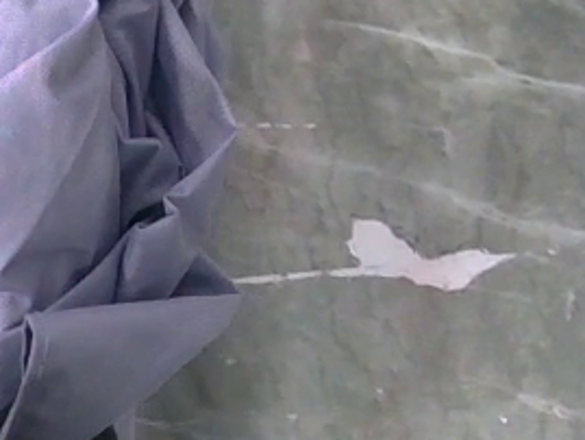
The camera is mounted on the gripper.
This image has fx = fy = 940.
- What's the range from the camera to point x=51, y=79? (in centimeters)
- 9.4 centimeters
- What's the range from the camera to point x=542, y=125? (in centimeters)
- 21.7 centimeters
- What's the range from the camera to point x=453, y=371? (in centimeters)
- 22.1 centimeters
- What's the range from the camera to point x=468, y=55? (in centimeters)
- 22.0 centimeters
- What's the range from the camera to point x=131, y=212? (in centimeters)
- 10.9 centimeters
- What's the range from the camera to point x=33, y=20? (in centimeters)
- 9.5 centimeters
